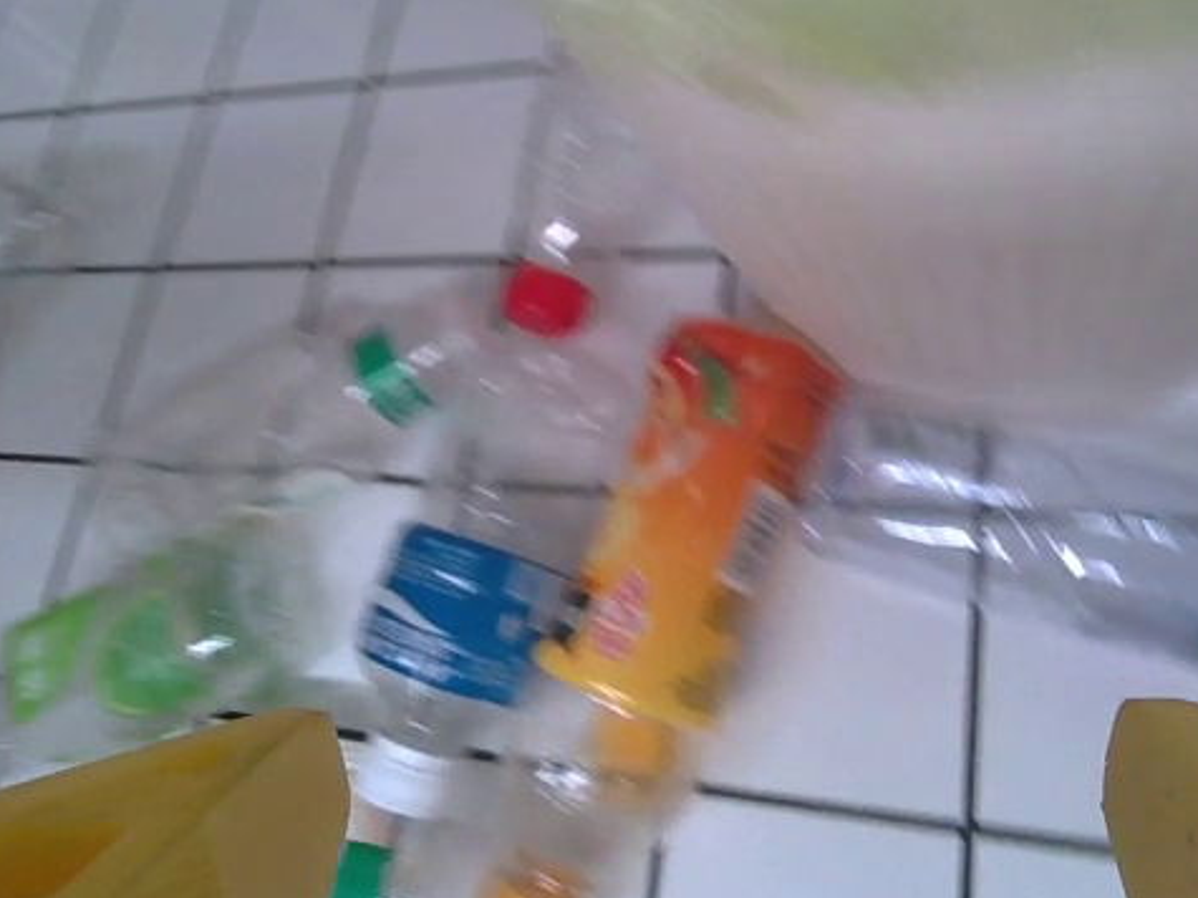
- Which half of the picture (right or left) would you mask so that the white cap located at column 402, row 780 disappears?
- Left.
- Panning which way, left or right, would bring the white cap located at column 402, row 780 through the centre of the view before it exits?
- Left.
